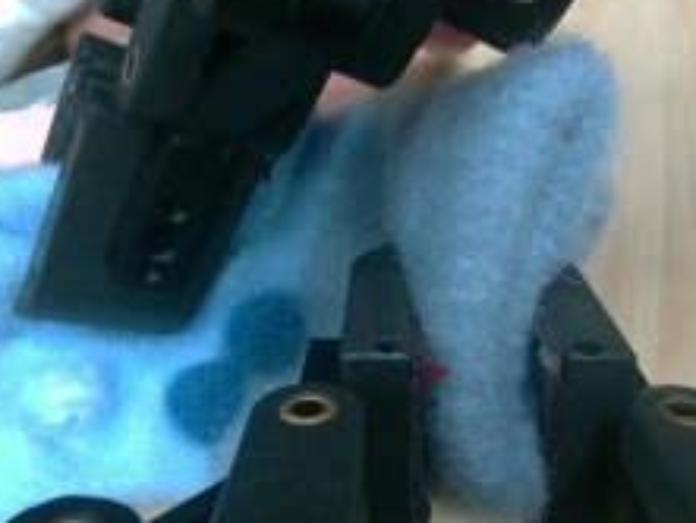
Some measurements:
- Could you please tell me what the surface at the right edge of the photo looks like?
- A light, wood-like surface
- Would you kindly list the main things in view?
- There are black gripper parts and a fuzzy light blue item on a pale surface.
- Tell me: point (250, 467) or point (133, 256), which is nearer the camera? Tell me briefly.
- Point (250, 467) is nearer.
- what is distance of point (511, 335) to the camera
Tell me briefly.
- I'd say 8.4 cm.
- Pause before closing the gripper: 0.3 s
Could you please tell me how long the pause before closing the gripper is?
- 0.3 s
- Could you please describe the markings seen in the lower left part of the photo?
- Darker blue round spots
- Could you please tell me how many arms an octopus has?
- An octopus has eight arms.
